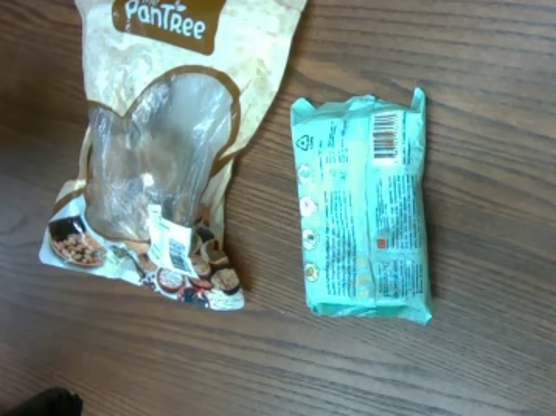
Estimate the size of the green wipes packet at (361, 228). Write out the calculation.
Physical span ≈ 12.5 cm
Edges: (358, 97), (364, 315)
Span in the image = √((364 - 358)² + (315 - 97)²) = 218 px
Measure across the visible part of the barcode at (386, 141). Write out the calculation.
Physical span ≈ 2.6 cm
Edges: (386, 114), (386, 162)
Span in the image = 162 - 114 = 48 px
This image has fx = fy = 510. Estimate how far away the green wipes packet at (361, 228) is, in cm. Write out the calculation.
Distance from the camera = focal length · physical span / span in the image = 510 · 12.5 / 218 = 29.2 cm
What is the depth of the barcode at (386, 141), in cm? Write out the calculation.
Distance from the camera = focal length · physical span / span in the image = 510 · 2.6 / 48 = 27.6 cm
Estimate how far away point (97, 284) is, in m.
0.39
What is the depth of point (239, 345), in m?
0.35
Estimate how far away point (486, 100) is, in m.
0.27
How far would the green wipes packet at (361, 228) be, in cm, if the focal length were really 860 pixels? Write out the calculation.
Distance from the camera = focal length · physical span / span in the image = 860 · 12.5 / 218 = 49.3 cm
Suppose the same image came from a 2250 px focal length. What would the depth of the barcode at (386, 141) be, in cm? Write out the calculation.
Distance from the camera = focal length · physical span / span in the image = 2250 · 2.6 / 48 = 121.9 cm
